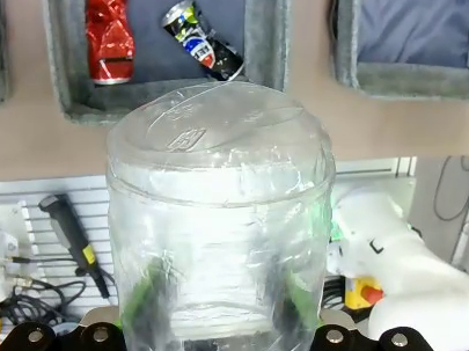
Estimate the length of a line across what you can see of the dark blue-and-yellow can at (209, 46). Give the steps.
Actual size ≈ 11.8 cm
Edge pixels: (171, 7), (237, 76)
Size in the image = sqrt((237 - 171)^2 + (76 - 7)^2) = 95 px
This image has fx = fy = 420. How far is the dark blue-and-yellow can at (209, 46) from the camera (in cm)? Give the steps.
Depth = focal length * actual size / size in the image = 420 * 11.8 / 95 = 52.2 cm
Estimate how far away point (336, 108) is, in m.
0.603
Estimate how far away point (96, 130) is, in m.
0.590
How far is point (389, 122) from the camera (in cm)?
61.9
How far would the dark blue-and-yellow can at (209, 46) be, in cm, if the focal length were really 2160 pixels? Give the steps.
Depth = focal length * actual size / size in the image = 2160 * 11.8 / 95 = 268.3 cm
